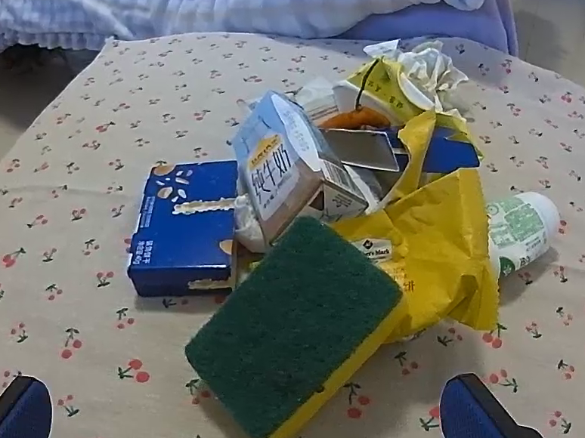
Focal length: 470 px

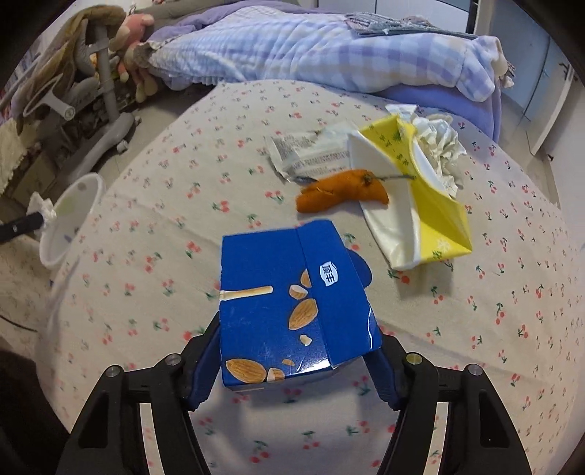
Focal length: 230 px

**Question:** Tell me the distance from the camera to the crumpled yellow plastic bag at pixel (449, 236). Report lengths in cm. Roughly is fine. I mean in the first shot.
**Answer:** 20

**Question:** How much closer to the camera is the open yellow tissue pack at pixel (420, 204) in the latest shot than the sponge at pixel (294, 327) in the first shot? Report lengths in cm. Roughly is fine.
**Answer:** 6

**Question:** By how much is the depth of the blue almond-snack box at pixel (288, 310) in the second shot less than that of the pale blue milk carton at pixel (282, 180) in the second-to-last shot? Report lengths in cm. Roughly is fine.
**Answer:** 16

